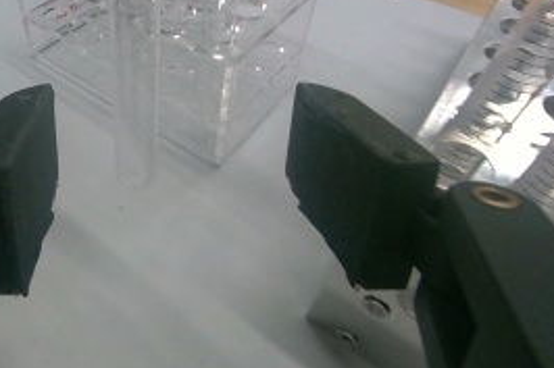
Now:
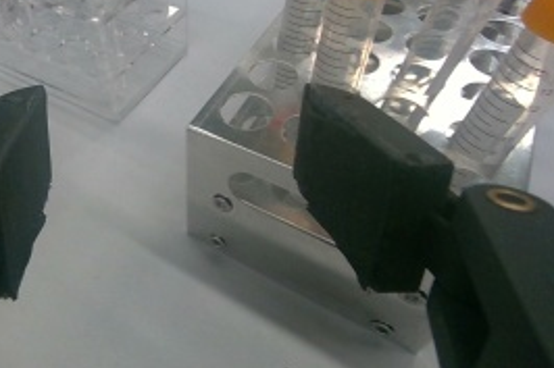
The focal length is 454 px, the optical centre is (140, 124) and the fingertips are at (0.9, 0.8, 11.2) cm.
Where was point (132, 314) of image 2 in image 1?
out of view
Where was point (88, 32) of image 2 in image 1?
[201, 64]
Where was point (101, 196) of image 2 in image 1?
[201, 255]
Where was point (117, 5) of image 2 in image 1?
[248, 42]
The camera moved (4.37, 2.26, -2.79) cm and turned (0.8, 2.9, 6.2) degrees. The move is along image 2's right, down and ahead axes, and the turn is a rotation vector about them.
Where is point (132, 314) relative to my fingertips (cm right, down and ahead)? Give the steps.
In image 1: out of view, so can't triangulate
Estimated depth ≈ 18.8 cm
Right of the camera = (x - centre x) · depth / focal length = (132 - 140) · 18.8 / 454 = -0.3 cm
Down from the camera = (y - centre y) · depth / focal length = (314 - 124) · 18.8 / 454 = 7.9 cm
From the fingertips = (right, down, depth) - fingertips = (-0.3, 7.9, 18.8) - (0.9, 0.8, 11.2) = (-1.2, 7.1, 7.6) cm
Between the fingers? no
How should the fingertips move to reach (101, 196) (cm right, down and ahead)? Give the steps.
In image 1: (201, 255)
Lens distortion: small
Without the rotation = (201, 255) rotated by (-0.8, -2.9, -6.2) degrees = (192, 255)
Disparity in x = 192 - 101 = 91 px
Pixels from centre = 192 - 140 = 52 px
Depth = (focal length · move right - pixels from centre · move ahead) / disparity = (454 · 4.37 - 52 · (-2.79)) / 91 = (1983.98 - (-145.08)) / 91 = 2129.06 / 91 = 23.4 cm
Right of the camera = (x - centre x) · depth / focal length = (101 - 140) · 23.4 / 454 = -2.0 cm
Down from the camera = (y - centre y) · depth / focal length = (196 - 124) · 23.4 / 454 = 3.7 cm
From the fingertips = (right, down, depth) - fingertips = (-2.0, 3.7, 23.4) - (0.9, 0.8, 11.2) = (-2.9, 2.9, 12.2) cm
Between the fingers? no
